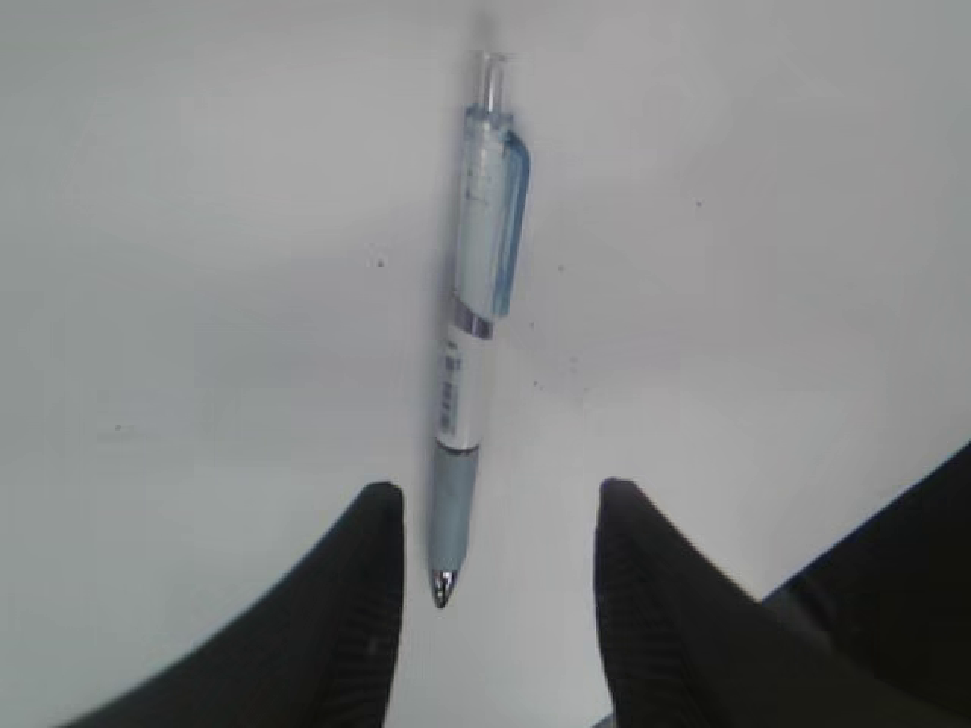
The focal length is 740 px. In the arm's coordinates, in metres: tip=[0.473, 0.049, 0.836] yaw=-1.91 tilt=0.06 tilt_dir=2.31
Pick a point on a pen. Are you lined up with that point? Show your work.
Pen: at (472, 319)
Spot straight below the gripper: (506, 340)
Gap right in the image ≈ -0.008 m
Gap up in the image ≈ 0.009 m
Image right, in the arm's axes = (cos(yaw), sin(yaw)) = (cos(-1.91), sin(-1.91)) = (-0.333, -0.943)
Image up, in the arm's axes = (-sin(yaw), cos(yaw)) = (0.943, -0.333)
Move = gap right × image right + gap up × image up = -0.008 × (-0.333, -0.943) + 0.009 × (0.943, -0.333) = (0.011, 0.005) m
New position = tip + move = (0.473, 0.049) + (0.011, 0.005) = (0.484, 0.054) m
Length of the move = √(0.011² + 0.005²) = 0.012 m
Lined up (within 0.02 m)? 0.012 < 0.02, so yes
